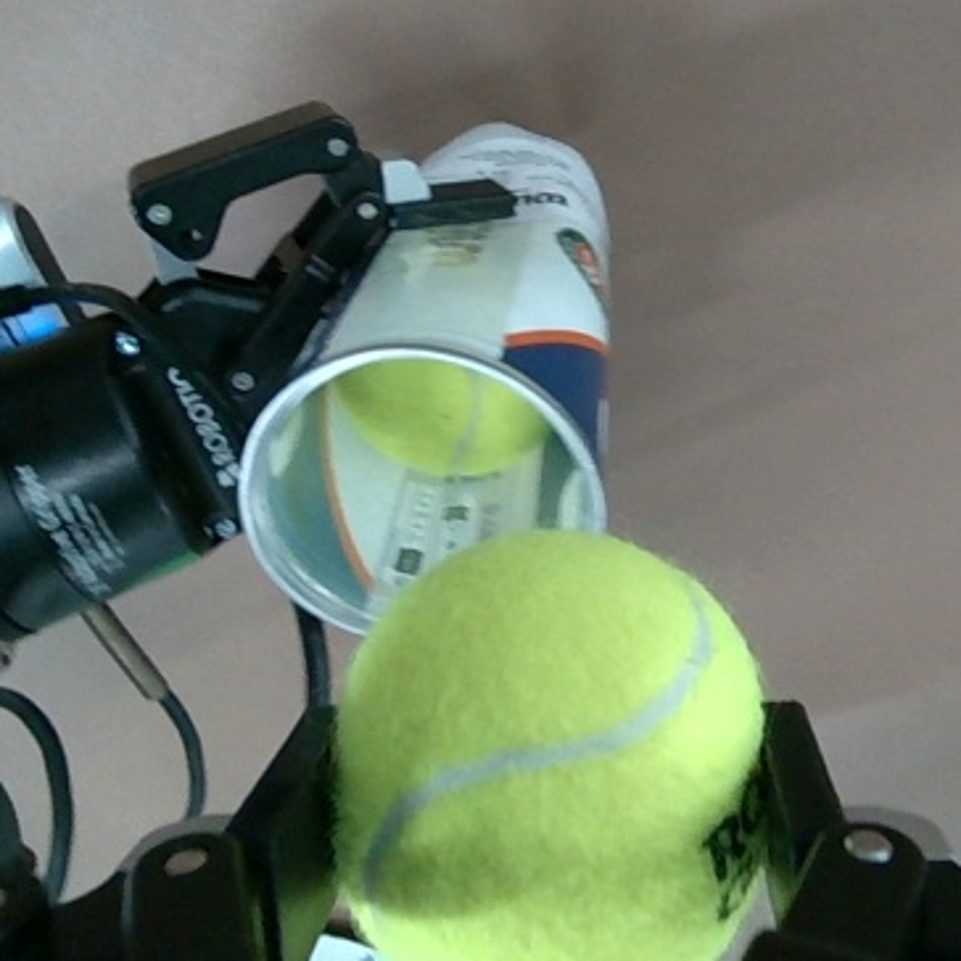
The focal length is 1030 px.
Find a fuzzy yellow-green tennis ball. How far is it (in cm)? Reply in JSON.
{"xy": [547, 772], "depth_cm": 12.1}
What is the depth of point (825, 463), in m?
0.481
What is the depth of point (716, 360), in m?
0.458
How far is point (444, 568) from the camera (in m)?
0.147
